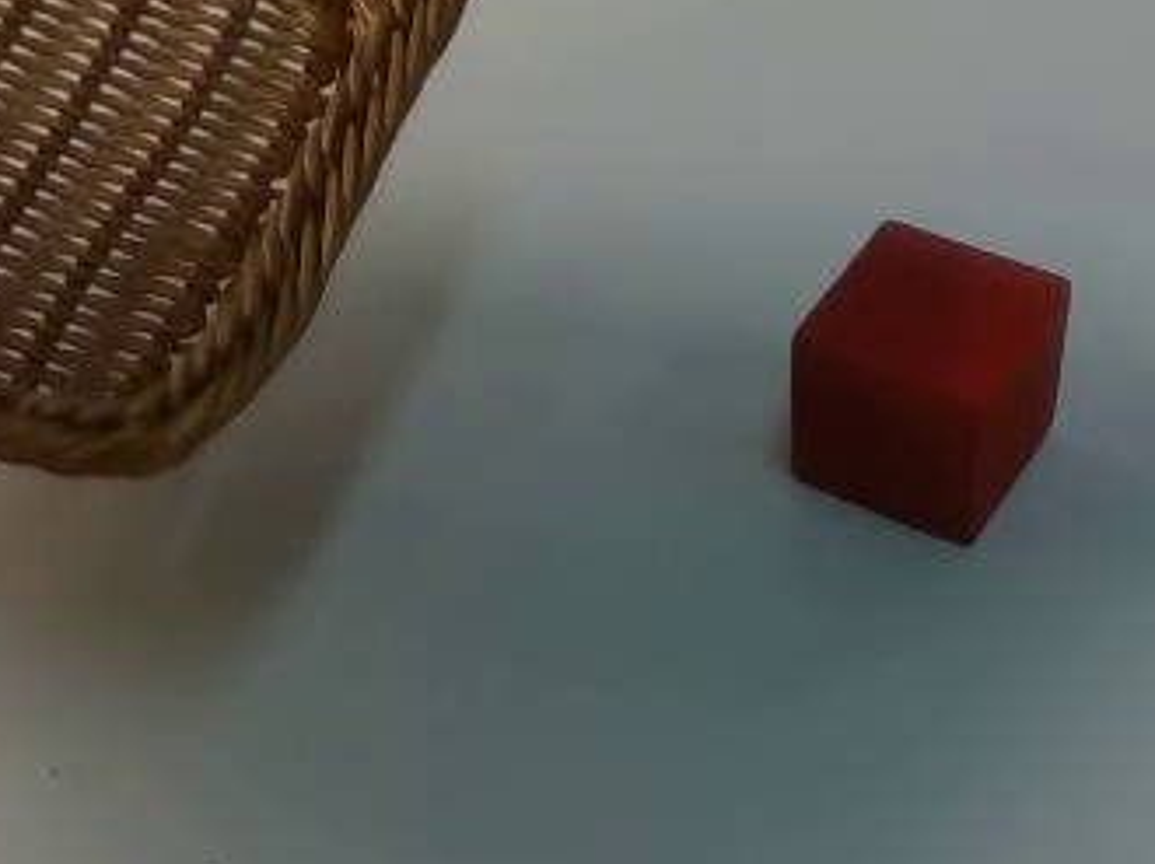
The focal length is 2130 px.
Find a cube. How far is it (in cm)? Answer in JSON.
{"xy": [929, 379], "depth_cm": 48.0}
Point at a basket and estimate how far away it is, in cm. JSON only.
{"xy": [1, 85], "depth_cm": 48.5}
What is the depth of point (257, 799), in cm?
47.8
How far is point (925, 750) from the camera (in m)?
0.475
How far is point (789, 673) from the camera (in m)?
0.492
